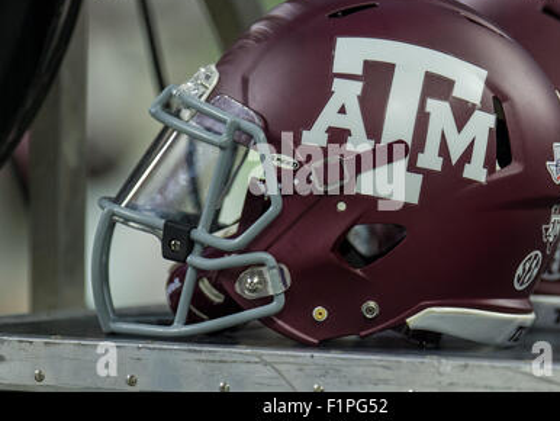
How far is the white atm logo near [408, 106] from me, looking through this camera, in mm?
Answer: Estimated at 1220 millimetres.
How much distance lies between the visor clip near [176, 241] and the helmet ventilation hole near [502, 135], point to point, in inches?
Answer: approx 9.5 inches
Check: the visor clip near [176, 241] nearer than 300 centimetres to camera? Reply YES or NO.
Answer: YES
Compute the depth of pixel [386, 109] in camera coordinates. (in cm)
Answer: Roughly 121.9 centimetres from the viewpoint.
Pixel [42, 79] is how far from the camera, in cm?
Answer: The depth is 140.8 centimetres.
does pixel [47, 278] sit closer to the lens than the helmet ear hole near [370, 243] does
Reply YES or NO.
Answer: NO
